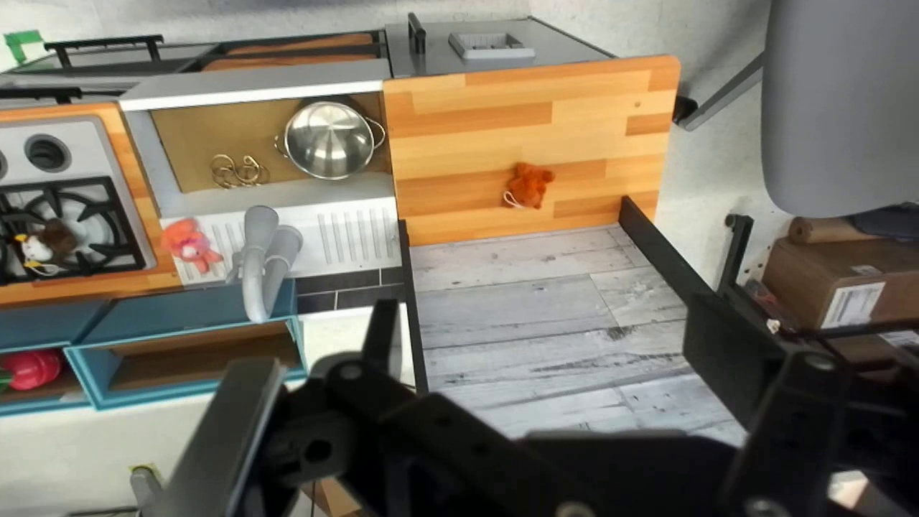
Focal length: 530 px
Between the orange plush toy at [525, 192] and the stove at [65, 194], which has the smaller pixel column number, counting from the image's left edge: the orange plush toy at [525, 192] or the stove at [65, 194]? -> the stove
If a person described the stove at [65, 194] as being to the left of the orange plush toy at [525, 192] here, did they make an error? -> no
